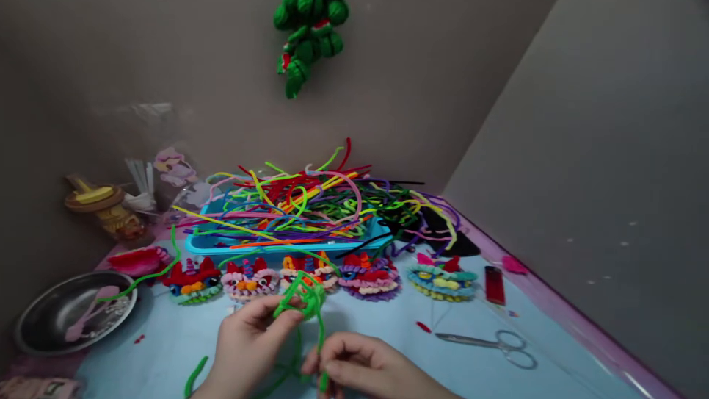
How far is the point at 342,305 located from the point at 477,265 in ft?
0.853

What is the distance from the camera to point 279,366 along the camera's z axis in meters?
0.238

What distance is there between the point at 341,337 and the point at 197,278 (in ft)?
0.789

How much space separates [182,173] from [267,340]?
44.9cm

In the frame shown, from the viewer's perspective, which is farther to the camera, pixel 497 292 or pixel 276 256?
pixel 497 292

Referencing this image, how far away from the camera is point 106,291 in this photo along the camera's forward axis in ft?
0.845

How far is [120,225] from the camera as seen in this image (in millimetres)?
327

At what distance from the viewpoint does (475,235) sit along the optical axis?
558mm

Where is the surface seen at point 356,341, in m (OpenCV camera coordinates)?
(0.004, 0.184, 0.220)

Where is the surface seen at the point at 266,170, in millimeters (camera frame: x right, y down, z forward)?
(-192, -89, 490)

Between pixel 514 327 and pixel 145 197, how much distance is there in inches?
27.75

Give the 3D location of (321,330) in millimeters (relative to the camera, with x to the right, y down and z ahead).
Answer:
(-31, 177, 220)

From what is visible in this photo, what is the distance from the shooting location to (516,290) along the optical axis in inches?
17.22

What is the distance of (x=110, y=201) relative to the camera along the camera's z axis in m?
0.303

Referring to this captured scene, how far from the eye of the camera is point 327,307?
0.335 m

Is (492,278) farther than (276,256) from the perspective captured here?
Yes

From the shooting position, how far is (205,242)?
0.357 m

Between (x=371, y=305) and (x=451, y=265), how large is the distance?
0.473 ft

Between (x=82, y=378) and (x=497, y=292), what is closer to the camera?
(x=82, y=378)

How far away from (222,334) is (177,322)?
171 millimetres

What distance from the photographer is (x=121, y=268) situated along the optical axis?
26.9 centimetres
